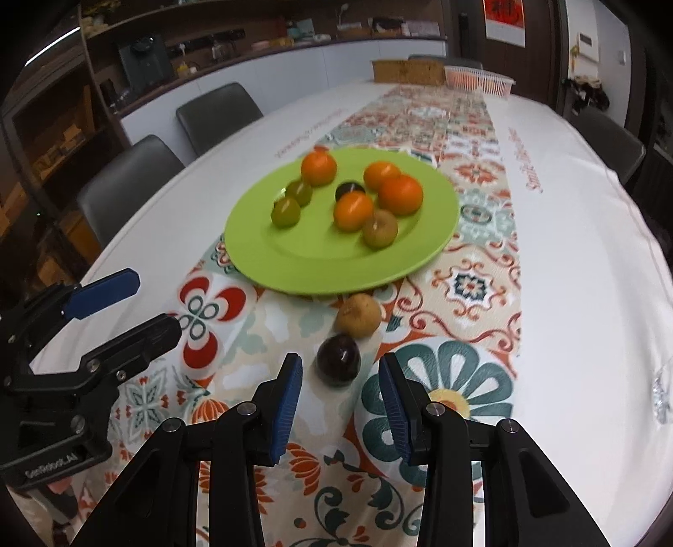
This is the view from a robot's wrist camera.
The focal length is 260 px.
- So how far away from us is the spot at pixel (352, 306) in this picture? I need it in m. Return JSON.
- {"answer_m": 0.15}
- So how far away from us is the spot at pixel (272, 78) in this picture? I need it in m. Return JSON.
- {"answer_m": 1.04}
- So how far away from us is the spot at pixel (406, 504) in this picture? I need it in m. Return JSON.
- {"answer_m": 0.10}
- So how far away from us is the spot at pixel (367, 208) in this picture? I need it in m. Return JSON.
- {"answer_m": 0.20}
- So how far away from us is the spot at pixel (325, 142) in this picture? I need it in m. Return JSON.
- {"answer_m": 0.37}
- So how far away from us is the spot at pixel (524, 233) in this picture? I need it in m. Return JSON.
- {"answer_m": 0.20}
